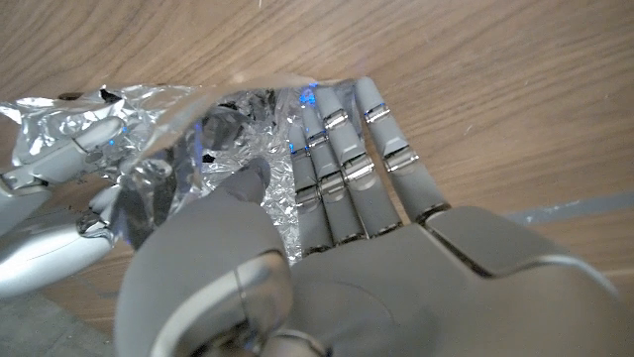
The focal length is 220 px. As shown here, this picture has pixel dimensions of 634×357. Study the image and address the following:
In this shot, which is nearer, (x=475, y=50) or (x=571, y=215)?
(x=475, y=50)

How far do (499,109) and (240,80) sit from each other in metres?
0.201

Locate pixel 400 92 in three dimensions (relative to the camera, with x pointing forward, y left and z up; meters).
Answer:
(0.167, -0.067, 0.064)

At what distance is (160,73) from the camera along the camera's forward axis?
0.195m

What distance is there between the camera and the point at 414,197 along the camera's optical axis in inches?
3.40

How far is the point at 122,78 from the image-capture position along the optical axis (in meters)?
0.204

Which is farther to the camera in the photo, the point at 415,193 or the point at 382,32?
the point at 382,32

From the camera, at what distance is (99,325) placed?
58.9 cm

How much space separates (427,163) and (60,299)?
84.1cm

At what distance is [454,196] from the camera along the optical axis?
204 mm

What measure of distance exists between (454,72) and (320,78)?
0.095 meters

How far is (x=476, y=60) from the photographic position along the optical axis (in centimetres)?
14.9

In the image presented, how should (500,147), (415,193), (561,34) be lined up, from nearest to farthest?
(415,193) → (561,34) → (500,147)

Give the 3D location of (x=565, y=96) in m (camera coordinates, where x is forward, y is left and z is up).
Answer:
(0.148, -0.170, 0.054)

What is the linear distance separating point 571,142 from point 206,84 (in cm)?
28.8

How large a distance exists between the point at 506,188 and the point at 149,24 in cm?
32.1

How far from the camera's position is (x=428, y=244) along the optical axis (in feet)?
0.204

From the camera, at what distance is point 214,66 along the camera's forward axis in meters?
0.184

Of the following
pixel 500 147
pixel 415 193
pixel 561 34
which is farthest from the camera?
pixel 500 147

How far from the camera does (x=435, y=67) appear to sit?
155mm

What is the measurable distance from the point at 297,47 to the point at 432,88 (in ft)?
0.340

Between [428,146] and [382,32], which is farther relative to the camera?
[428,146]

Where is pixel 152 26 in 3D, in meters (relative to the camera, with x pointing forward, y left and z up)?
(0.176, 0.128, 0.116)
